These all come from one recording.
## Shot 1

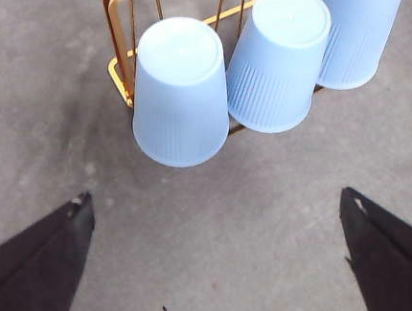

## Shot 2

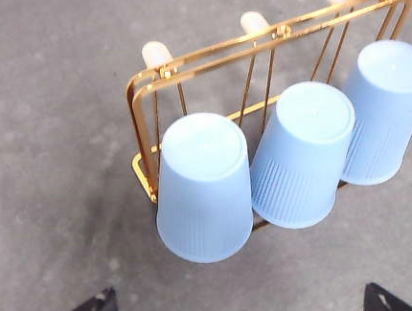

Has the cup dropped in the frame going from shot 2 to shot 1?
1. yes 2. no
2
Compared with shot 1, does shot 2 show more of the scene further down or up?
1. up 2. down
1
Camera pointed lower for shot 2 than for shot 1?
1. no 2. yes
1
